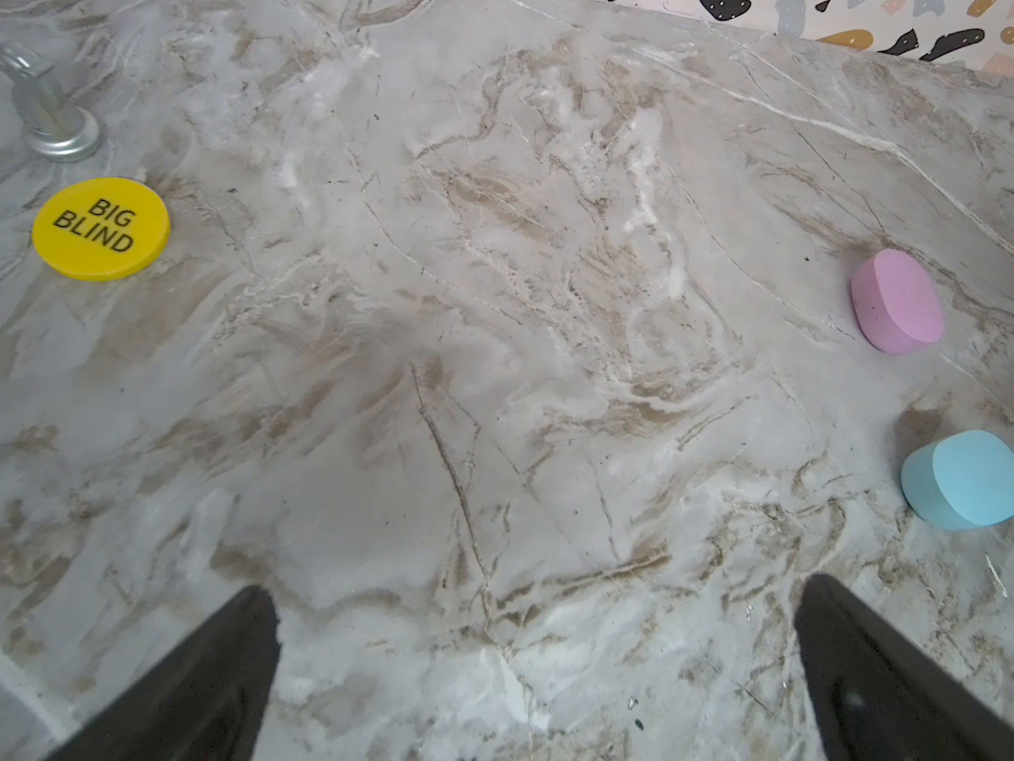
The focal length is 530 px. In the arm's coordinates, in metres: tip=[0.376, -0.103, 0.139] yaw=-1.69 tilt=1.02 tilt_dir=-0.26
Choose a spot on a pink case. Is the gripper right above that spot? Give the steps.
Pink case: pixel (898, 306)
Going straight down, the gripper lands at: (451, 640)
Error right in the image ~ 0.241 m
Error up in the image ~ 0.155 m
Image right, in the arm's axes = (cos(yaw), sin(yaw)) = (cos(-1.69), sin(-1.69)) = (-0.119, -0.993)
Image up, in the arm's axes = (-sin(yaw), cos(yaw)) = (0.993, -0.119)
Move = error right * image right + error up * image up = 0.241 * (-0.119, -0.993) + 0.155 * (0.993, -0.119) = (0.125, -0.258) m
New position = tip + move = (0.376, -0.103) + (0.125, -0.258) = (0.501, -0.361) m
Distance to move = sqrt(0.125**2 + (-0.258)**2) = 0.287 m
Lined up (within 0.02 m)? 0.287 >= 0.02, so no
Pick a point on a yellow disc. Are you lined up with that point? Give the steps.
Yellow disc: pixel (100, 231)
Going straight down, the gripper lands at: (451, 640)
Error right in the image ~ -0.169 m
Error up in the image ~ 0.148 m
Image right, in the arm's axes = (cos(yaw), sin(yaw)) = (cos(-1.69), sin(-1.69)) = (-0.119, -0.993)
Image up, in the arm's axes = (-sin(yaw), cos(yaw)) = (0.993, -0.119)
Move = error right * image right + error up * image up = -0.169 * (-0.119, -0.993) + 0.148 * (0.993, -0.119) = (0.167, 0.150) m
New position = tip + move = (0.376, -0.103) + (0.167, 0.150) = (0.543, 0.047) m
Distance to move = sqrt(0.167**2 + 0.150**2) = 0.224 m
Lined up (within 0.02 m)? 0.224 >= 0.02, so no
